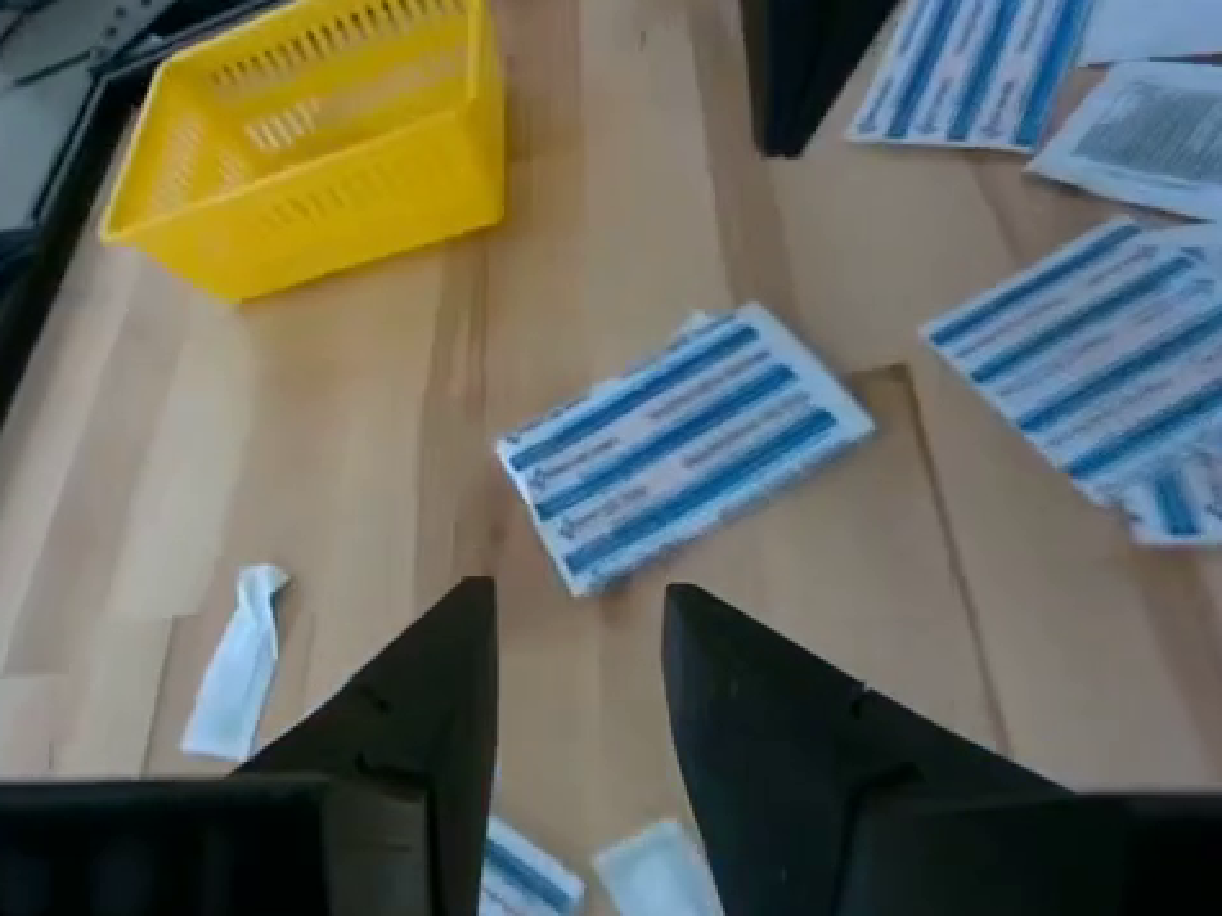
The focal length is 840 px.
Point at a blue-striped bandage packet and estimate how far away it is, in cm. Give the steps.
Pixel: (726, 415)
Edge pixels: (536, 522), (814, 359)
Span in pixels = √((814 - 536)² + (522 - 359)²) = 322 px
Real span ≈ 8.9 cm
Distance = focal length × real span / span in pixels = 840 × 8.9 / 322 = 23.2 cm
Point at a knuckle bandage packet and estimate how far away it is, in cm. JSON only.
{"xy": [1128, 356], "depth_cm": 19.7}
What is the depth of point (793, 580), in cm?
20.3
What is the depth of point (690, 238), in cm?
26.9
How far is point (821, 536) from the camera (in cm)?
20.5
